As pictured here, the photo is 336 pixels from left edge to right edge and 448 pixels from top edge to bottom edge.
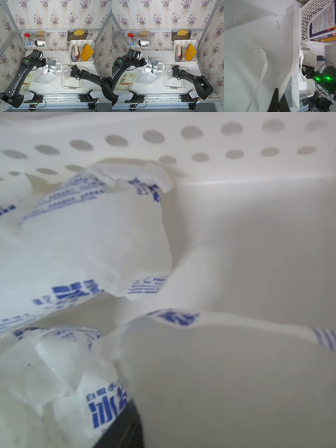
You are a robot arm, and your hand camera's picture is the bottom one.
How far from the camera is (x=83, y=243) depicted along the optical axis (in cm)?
9.8

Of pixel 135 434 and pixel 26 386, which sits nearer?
pixel 135 434

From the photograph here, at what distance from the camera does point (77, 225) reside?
9.8 cm

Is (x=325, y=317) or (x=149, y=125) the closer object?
(x=149, y=125)

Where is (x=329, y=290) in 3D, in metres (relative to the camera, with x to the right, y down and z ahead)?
(0.080, 0.005, 0.105)

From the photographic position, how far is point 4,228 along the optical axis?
10.8 centimetres

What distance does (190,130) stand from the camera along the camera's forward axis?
0.086 metres

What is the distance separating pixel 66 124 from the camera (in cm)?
9.1

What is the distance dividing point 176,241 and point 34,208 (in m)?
0.061

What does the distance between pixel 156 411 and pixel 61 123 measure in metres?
0.094

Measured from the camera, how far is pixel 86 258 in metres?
0.098

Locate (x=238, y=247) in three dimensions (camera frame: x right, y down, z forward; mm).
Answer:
(36, -15, 118)

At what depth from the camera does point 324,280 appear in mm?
106

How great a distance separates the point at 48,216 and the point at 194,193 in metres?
0.065

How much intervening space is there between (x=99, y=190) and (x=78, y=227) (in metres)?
0.015

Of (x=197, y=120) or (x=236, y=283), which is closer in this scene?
(x=197, y=120)

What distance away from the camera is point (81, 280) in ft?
0.323

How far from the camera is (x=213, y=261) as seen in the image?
12.3cm

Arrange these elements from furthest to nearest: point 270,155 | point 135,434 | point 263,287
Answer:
point 263,287 > point 270,155 > point 135,434

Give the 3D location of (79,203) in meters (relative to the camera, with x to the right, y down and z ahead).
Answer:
(-0.032, -0.027, 0.099)

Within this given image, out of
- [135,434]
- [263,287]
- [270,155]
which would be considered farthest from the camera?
[263,287]

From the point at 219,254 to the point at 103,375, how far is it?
76 mm

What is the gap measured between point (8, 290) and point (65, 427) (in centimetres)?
5.8
